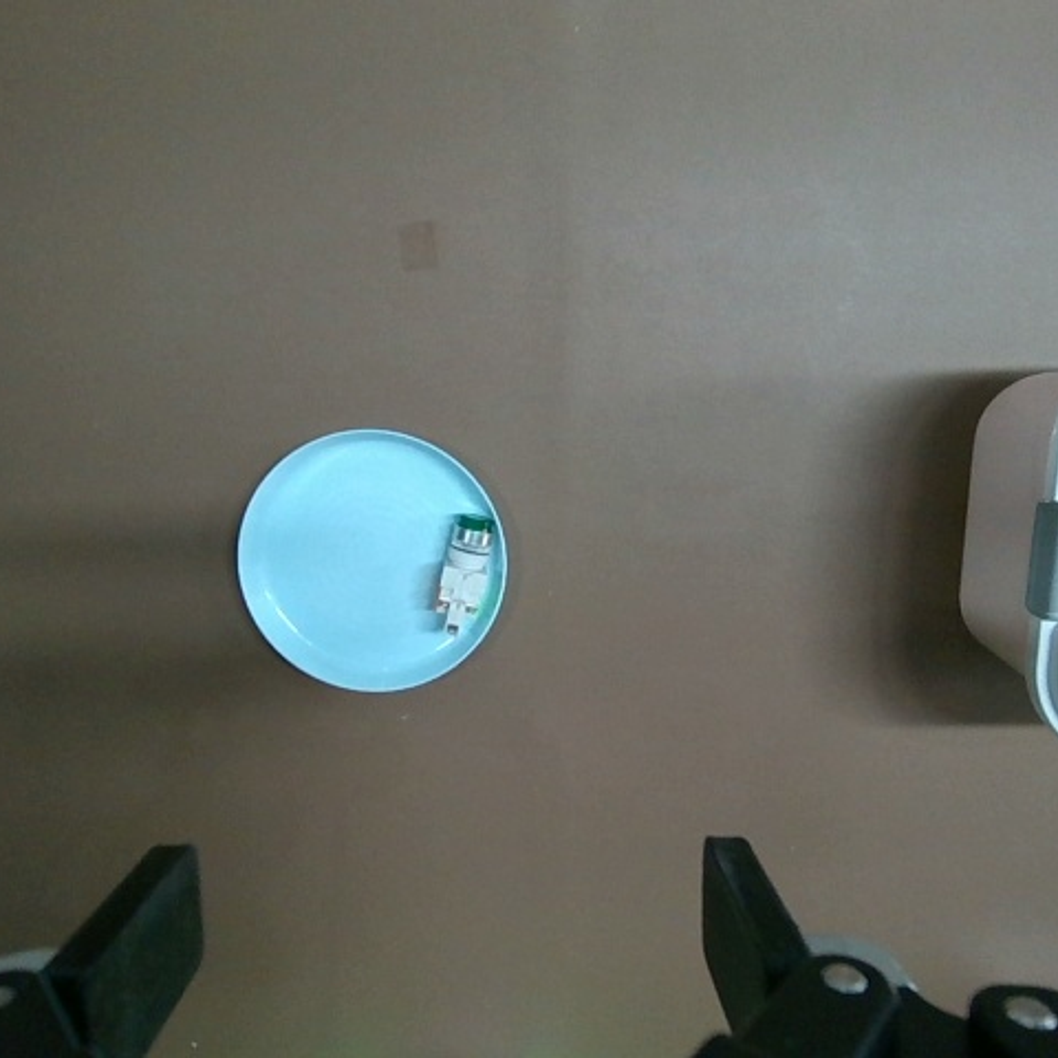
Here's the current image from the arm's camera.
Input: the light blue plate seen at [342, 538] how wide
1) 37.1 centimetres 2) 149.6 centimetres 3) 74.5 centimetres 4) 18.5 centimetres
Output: 4
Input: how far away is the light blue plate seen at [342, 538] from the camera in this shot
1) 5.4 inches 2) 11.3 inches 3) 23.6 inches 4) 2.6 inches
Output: 3
